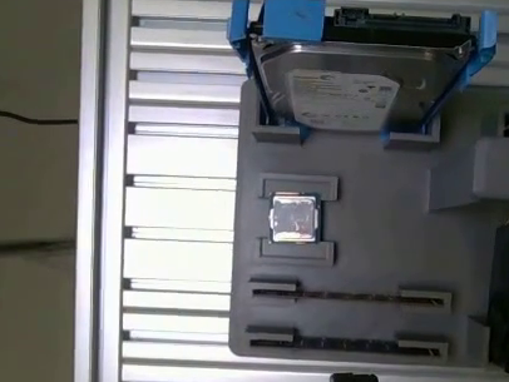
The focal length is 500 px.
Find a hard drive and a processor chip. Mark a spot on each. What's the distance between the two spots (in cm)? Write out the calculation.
Hard drive: at (350, 70), depth ≈ 24.1 cm
Processor chip: at (295, 214), depth ≈ 35.5 cm
Difference across the image ≈ 6.9 cm
Depth difference = 35.5 - 24.1 = 11.4 cm
Distance = √(difference across the image² + depth difference²) = √(6.9² + 11.4²) = 13.3 cm
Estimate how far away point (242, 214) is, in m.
0.36
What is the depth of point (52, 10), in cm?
113.0
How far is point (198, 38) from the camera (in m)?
0.37
